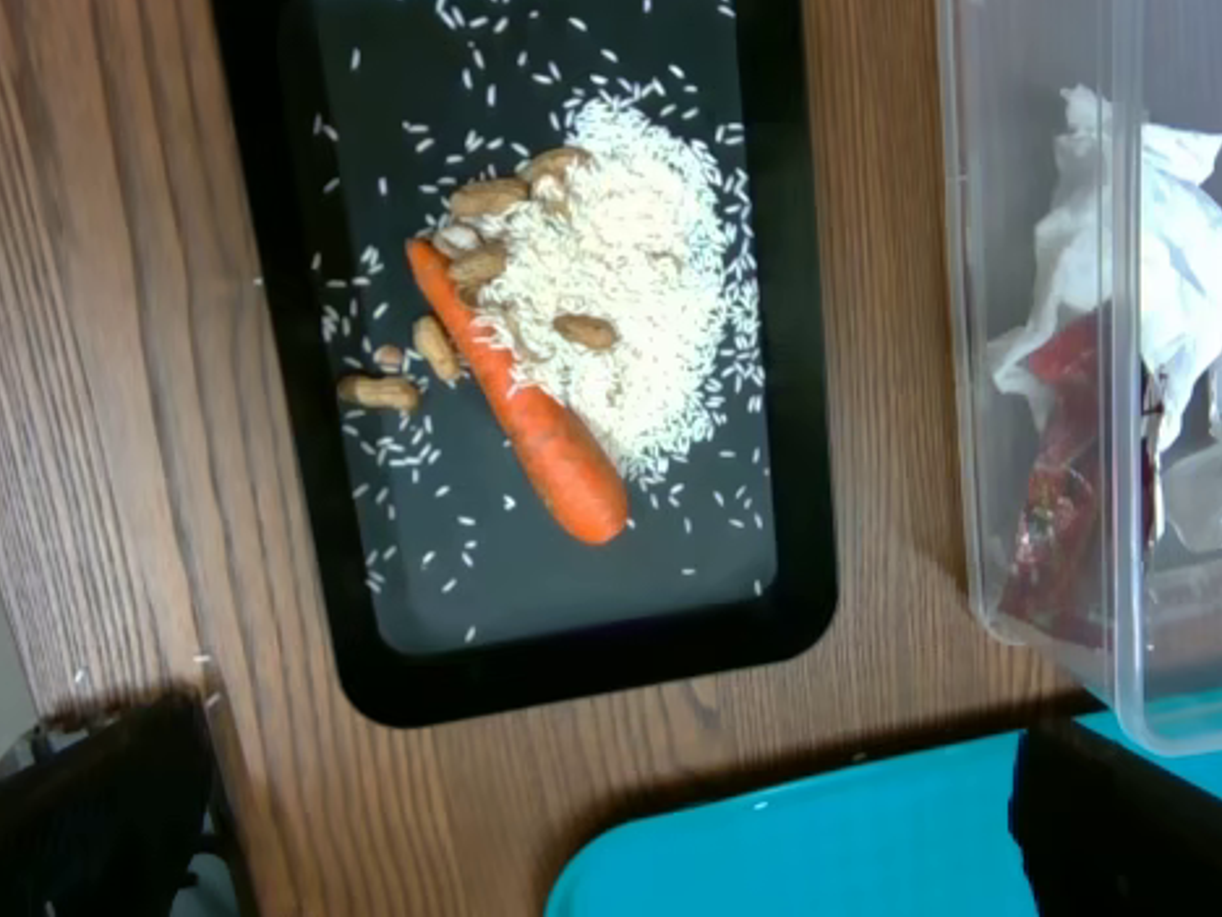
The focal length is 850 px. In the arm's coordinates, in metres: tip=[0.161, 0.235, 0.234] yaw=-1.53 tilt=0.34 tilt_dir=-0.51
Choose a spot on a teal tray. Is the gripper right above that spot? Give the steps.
Teal tray: pixel (876, 839)
Going straight down, the gripper lands at: (499, 437)
Offset right in the image ~ 0.171 m
Offset up in the image ~ -0.193 m
Image right, in the arm's axes = (cos(yaw), sin(yaw)) = (cos(-1.53), sin(-1.53)) = (0.041, -0.999)
Image up, in the arm's axes = (-sin(yaw), cos(yaw)) = (0.999, 0.041)
Move = offset right * image right + offset up * image up = 0.171 * (0.041, -0.999) + (-0.193) * (0.999, 0.041) = (-0.186, -0.179) m
New position = tip + move = (0.161, 0.235) + (-0.186, -0.179) = (-0.025, 0.056) m
Length of the move = sqrt((-0.186)**2 + (-0.179)**2) = 0.258 m
Lined up (within 0.02 m)? 0.258 >= 0.02, so no
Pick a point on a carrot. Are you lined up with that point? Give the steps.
Carrot: pixel (567, 463)
Going straight down, the gripper lands at: (499, 437)
Offset right in the image ~ 0.024 m
Offset up in the image ~ -0.007 m
Image right, in the arm's axes = (cos(yaw), sin(yaw)) = (cos(-1.53), sin(-1.53)) = (0.041, -0.999)
Image up, in the arm's axes = (-sin(yaw), cos(yaw)) = (0.999, 0.041)
Move = offset right * image right + offset up * image up = 0.024 * (0.041, -0.999) + (-0.007) * (0.999, 0.041) = (-0.006, -0.024) m
New position = tip + move = (0.161, 0.235) + (-0.006, -0.024) = (0.155, 0.211) m
Length of the move = sqrt((-0.006)**2 + (-0.024)**2) = 0.025 m
Lined up (within 0.02 m)? 0.025 >= 0.02, so no
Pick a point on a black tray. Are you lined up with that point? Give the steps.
Black tray: pixel (701, 599)
Going straight down, the gripper lands at: (499, 437)
Offset right in the image ~ 0.083 m
Offset up in the image ~ -0.070 m
Image right, in the arm's axes = (cos(yaw), sin(yaw)) = (cos(-1.53), sin(-1.53)) = (0.041, -0.999)
Image up, in the arm's axes = (-sin(yaw), cos(yaw)) = (0.999, 0.041)
Move = offset right * image right + offset up * image up = 0.083 * (0.041, -0.999) + (-0.070) * (0.999, 0.041) = (-0.067, -0.086) m
New position = tip + move = (0.161, 0.235) + (-0.067, -0.086) = (0.094, 0.149) m
Length of the move = sqrt((-0.067)**2 + (-0.086)**2) = 0.109 m
Lined up (within 0.02 m)? 0.109 >= 0.02, so no
